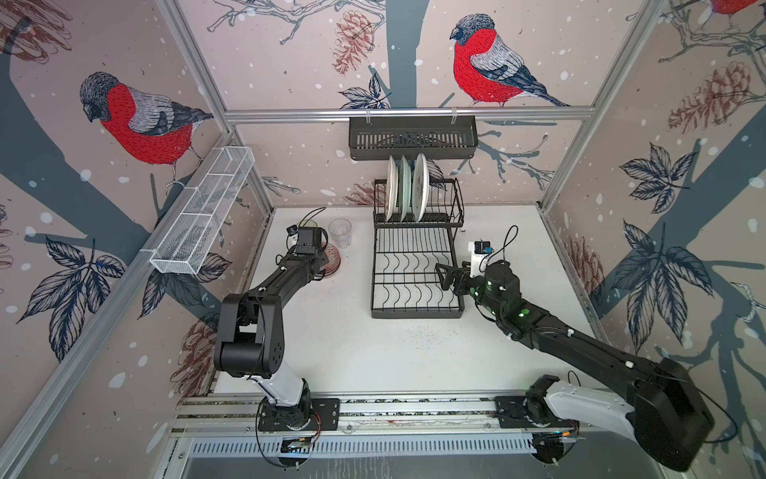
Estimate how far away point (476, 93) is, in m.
0.930
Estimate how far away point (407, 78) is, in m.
0.903
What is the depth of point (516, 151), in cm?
108.4
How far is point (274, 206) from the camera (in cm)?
127.3
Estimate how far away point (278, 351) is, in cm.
49.6
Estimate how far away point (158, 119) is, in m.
0.721
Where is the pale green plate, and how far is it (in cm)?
(404, 178), 78.0 cm
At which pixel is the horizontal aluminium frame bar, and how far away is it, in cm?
(231, 115), 94.4 cm
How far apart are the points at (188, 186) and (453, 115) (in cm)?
79.7
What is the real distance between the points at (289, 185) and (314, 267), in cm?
62.0
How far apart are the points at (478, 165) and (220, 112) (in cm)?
91.8
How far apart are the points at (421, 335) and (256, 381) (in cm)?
50.2
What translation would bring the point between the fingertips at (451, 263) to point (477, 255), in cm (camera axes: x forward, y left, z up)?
-10.3, -4.3, 3.0
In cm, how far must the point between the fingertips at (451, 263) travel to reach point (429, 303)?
18.3
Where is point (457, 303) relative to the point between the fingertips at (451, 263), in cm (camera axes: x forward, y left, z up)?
11.5, -4.3, -14.2
